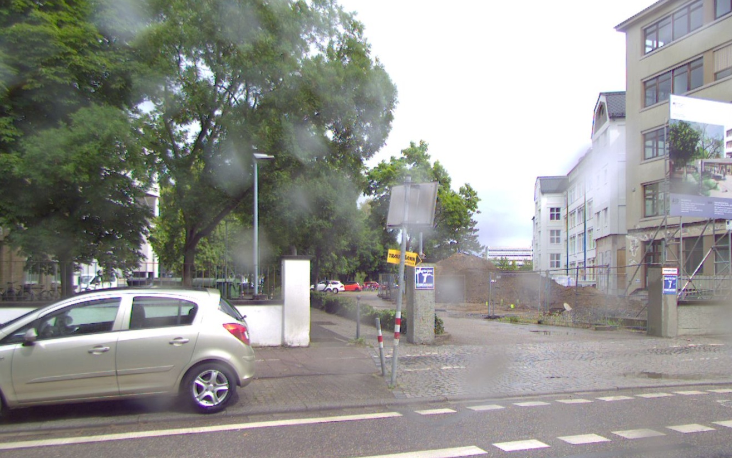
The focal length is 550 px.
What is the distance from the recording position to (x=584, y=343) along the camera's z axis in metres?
13.0

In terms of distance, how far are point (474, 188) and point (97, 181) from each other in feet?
102

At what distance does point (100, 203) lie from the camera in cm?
1716

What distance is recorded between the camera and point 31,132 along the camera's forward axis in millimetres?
17604

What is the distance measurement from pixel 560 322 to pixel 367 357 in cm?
1102

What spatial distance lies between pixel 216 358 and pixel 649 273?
13.3m

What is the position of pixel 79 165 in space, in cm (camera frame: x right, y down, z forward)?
(-824, -172, 1596)

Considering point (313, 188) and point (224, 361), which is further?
point (313, 188)

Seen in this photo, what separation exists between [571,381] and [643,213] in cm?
3744

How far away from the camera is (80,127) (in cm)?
1595

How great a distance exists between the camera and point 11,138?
17.6 meters

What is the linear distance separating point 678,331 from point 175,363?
14.4 metres

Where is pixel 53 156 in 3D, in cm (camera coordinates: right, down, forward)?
(-882, -193, 1570)

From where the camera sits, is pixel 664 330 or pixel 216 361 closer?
pixel 216 361

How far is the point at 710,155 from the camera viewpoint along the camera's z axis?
17036 mm

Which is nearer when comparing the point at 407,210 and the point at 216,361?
the point at 216,361

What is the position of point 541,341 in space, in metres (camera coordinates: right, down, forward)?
(4.27, 2.63, 13.11)

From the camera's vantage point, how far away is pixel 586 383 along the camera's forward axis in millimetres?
8497

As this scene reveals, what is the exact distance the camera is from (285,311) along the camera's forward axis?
38.6 feet

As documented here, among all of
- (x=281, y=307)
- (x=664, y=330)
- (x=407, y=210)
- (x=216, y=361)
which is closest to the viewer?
(x=216, y=361)

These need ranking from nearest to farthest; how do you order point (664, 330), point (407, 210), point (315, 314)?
point (407, 210) < point (664, 330) < point (315, 314)

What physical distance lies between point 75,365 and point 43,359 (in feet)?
1.11

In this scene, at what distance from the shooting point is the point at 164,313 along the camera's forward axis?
6.46 metres
